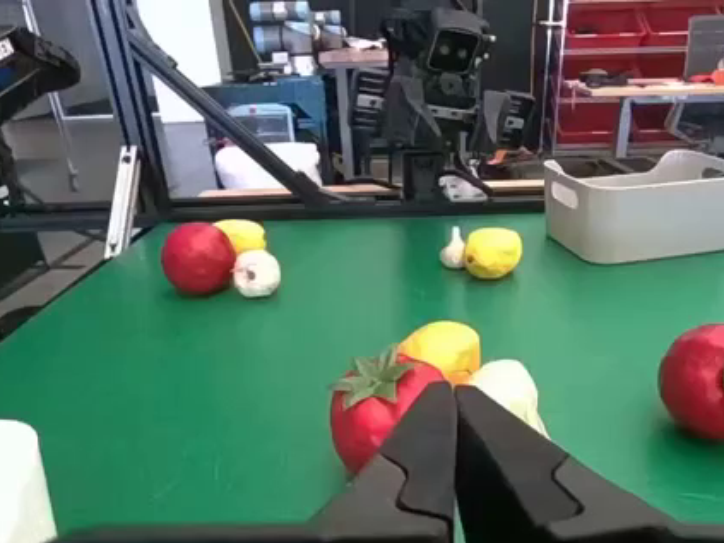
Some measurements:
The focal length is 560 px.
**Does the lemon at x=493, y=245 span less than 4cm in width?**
nope

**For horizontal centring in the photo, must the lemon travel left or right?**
left

